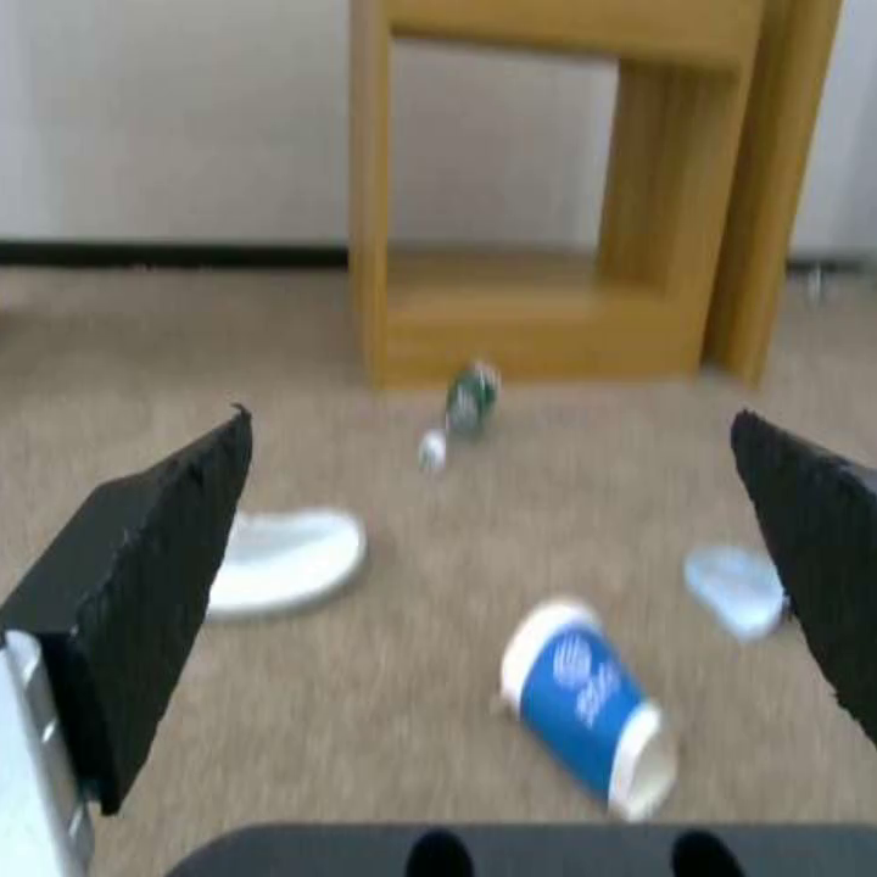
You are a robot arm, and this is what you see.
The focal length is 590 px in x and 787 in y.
Does the blue cup near column 569, row 686 measure less than 12 centimeters from side to side? Return JSON.
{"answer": true}
